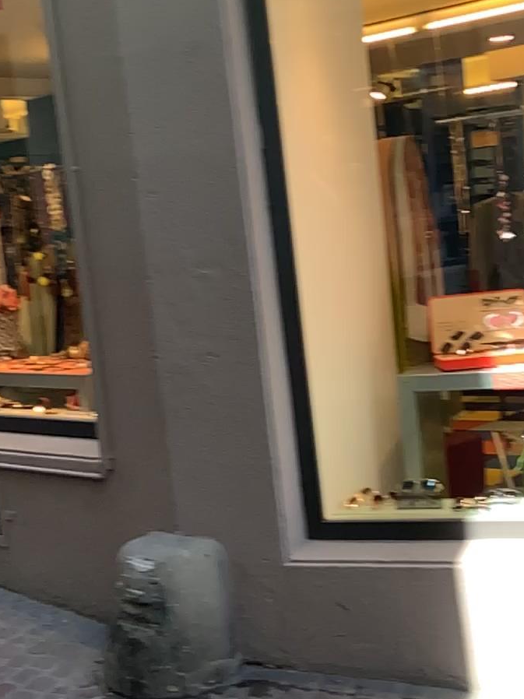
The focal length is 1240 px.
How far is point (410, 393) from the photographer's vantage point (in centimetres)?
470

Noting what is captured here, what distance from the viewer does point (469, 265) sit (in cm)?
479

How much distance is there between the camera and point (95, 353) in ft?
14.4

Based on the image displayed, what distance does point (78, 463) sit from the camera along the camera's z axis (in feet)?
14.9

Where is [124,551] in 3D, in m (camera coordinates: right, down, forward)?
(-0.44, 0.65, 4.10)

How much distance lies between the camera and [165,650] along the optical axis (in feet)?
13.1

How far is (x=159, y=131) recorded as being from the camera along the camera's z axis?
3.98m

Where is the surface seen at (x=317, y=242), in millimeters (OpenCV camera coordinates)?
(192, -374, 4313)

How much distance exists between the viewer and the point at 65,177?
4.39m

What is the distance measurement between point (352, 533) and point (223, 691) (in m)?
0.63

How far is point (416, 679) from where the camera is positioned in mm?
3950

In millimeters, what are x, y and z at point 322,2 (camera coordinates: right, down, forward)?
(219, -1246, 4419)

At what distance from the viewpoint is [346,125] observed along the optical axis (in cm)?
451
